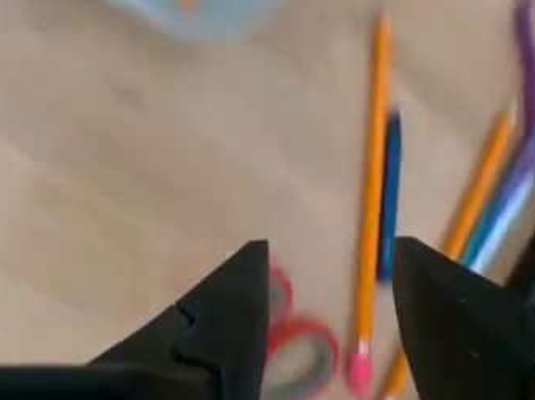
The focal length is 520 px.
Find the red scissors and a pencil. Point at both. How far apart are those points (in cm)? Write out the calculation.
Red scissors: pixel (293, 328), depth ≈ 25.0 cm
Pencil: pixel (361, 362), depth ≈ 26.1 cm
Difference across the image ≈ 4.0 cm
Depth difference = 26.1 - 25.0 = 1.1 cm
Distance = √(difference across the image² + depth difference²) = √(4.0² + 1.1²) = 4.1 cm
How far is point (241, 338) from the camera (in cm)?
6.9
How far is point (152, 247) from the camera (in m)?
0.231
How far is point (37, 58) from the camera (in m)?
0.212
